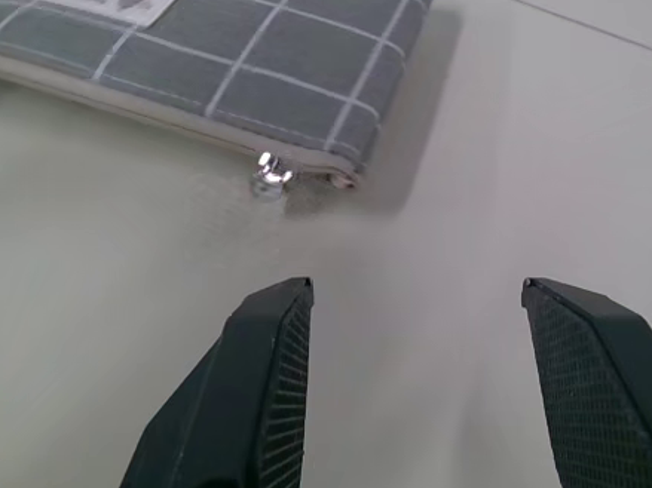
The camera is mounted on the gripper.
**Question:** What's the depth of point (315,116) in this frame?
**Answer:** 18.6 centimeters.

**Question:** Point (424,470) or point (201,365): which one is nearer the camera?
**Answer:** Point (201,365).

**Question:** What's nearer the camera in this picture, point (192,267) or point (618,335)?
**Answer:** Point (618,335).

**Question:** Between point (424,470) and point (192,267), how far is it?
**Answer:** 9.4 centimeters.

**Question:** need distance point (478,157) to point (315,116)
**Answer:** 6.1 centimeters.

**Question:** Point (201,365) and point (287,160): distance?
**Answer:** 12.1 centimeters.

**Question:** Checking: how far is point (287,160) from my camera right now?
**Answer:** 18.5 centimeters.

